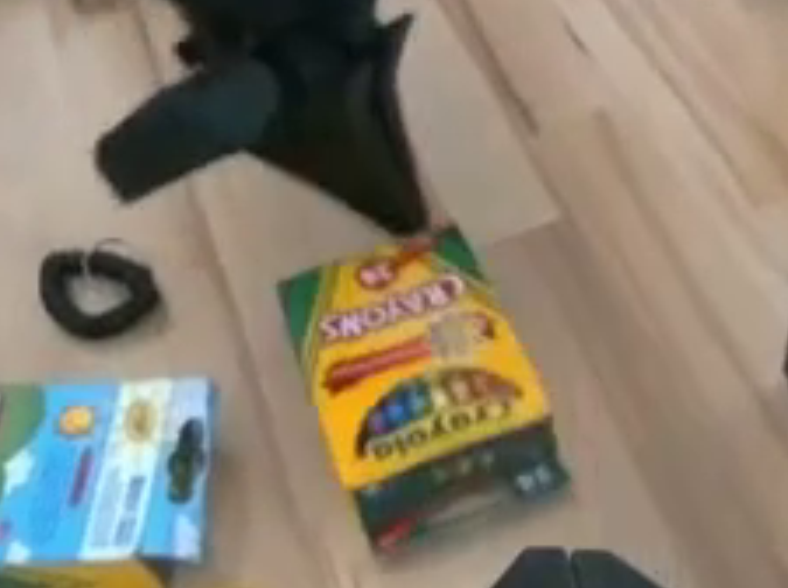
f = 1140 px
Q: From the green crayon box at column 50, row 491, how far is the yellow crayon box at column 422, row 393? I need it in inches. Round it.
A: Roughly 5in
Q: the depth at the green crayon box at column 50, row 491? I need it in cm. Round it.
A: Roughly 38cm
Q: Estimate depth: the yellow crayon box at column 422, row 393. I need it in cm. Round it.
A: Roughly 36cm
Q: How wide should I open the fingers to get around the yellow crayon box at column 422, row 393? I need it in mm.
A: Roughly 69mm
